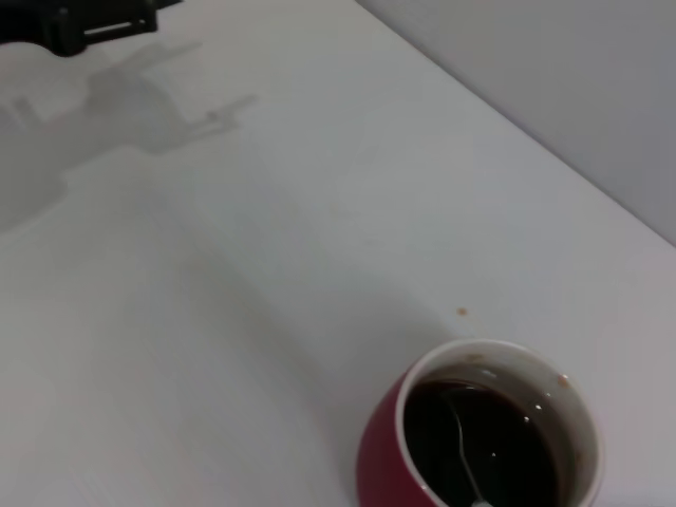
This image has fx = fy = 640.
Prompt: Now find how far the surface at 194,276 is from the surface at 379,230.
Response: ~4.5 inches.

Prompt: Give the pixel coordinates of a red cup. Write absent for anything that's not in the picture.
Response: 481,438

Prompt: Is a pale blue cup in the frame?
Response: No.

